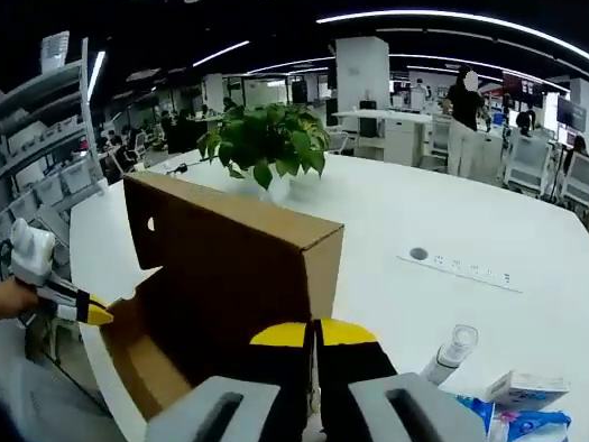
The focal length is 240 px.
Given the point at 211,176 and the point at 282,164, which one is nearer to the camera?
the point at 282,164

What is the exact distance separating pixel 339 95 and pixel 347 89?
260 millimetres

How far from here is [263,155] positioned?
58.1 cm

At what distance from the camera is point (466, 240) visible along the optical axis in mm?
450

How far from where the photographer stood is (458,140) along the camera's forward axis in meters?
2.00

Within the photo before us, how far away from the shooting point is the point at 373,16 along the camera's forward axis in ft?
9.39

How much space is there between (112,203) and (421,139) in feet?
11.15

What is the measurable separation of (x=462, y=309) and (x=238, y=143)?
596 mm

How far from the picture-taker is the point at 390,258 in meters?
0.44

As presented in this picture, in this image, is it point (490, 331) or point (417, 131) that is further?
point (417, 131)

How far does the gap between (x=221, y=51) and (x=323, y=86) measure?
2.77 m

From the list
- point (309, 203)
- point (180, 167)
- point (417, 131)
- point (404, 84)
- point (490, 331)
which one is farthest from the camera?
point (404, 84)

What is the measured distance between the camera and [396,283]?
1.260ft

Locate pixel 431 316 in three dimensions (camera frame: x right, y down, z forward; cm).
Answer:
(21.3, 15.5, 30.7)

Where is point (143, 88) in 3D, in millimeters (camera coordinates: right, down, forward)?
(-4104, -3446, 4579)

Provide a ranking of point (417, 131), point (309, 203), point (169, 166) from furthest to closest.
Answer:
point (417, 131), point (169, 166), point (309, 203)

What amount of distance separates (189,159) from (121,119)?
5504mm

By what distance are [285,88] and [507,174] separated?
17.244 ft

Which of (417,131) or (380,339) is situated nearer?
(380,339)

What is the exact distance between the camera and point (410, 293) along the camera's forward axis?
359mm

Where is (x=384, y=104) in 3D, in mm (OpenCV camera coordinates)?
(2025, -2679, 4689)

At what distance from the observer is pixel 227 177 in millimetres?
961

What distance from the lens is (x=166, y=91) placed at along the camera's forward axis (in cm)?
496.1
